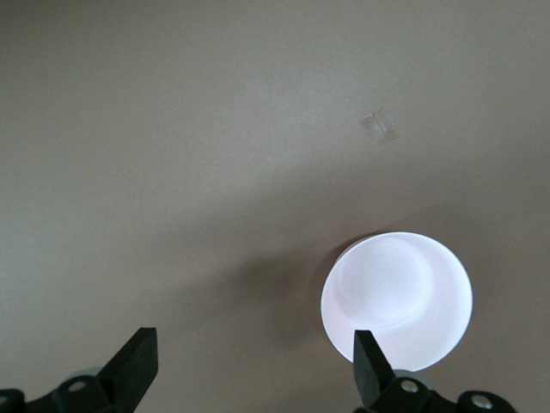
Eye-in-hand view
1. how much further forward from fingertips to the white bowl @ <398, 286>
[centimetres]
around 14.0 cm
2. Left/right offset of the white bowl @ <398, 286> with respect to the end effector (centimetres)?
right 12.1 cm
